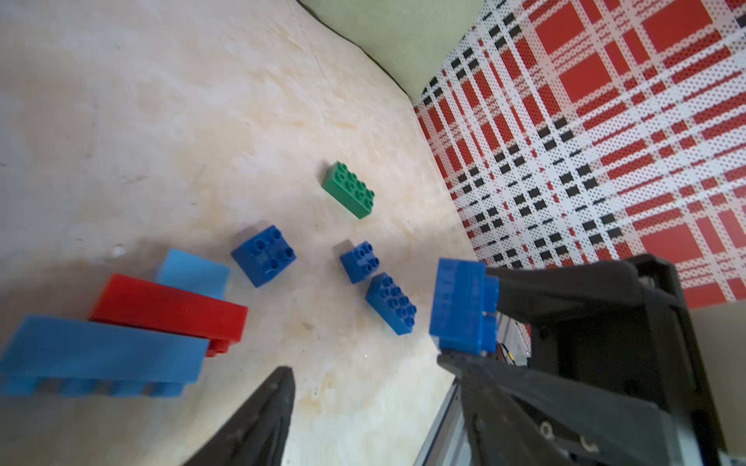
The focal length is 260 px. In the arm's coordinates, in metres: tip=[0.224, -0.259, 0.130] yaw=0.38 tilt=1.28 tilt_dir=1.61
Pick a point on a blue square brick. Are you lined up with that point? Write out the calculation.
Blue square brick: at (461, 306)
Spot straight below the gripper: (228, 406)
Offset right in the picture ≈ 0.018 m
Offset up in the picture ≈ 0.023 m
Picture right, in the arm's axes = (cos(yaw), sin(yaw)) = (cos(0.38), sin(0.38)) = (0.929, 0.371)
Picture up, in the arm's axes = (-sin(yaw), cos(yaw)) = (-0.371, 0.929)
Move = offset right × picture right + offset up × picture up = 0.018 × (0.929, 0.371) + 0.023 × (-0.371, 0.929) = (0.008, 0.028) m
Target = tip + move = (0.224, -0.259) + (0.008, 0.028) = (0.232, -0.231) m
Length of the move = √(0.008² + 0.028²) = 0.029 m
Lined up (within 0.02 m)? 0.029 ≥ 0.02, so no
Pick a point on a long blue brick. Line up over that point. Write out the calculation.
Long blue brick: at (391, 305)
Spot straight below the gripper: (228, 406)
Offset right in the picture ≈ 0.131 m
Offset up in the picture ≈ 0.095 m
Picture right, in the arm's axes = (cos(yaw), sin(yaw)) = (cos(0.38), sin(0.38)) = (0.929, 0.371)
Picture up, in the arm's axes = (-sin(yaw), cos(yaw)) = (-0.371, 0.929)
Move = offset right × picture right + offset up × picture up = 0.131 × (0.929, 0.371) + 0.095 × (-0.371, 0.929) = (0.086, 0.137) m
Target = tip + move = (0.224, -0.259) + (0.086, 0.137) = (0.310, -0.122) m
Length of the move = √(0.086² + 0.137²) = 0.162 m
Lined up before moving (within 0.02 m)? 0.162 ≥ 0.02, so no
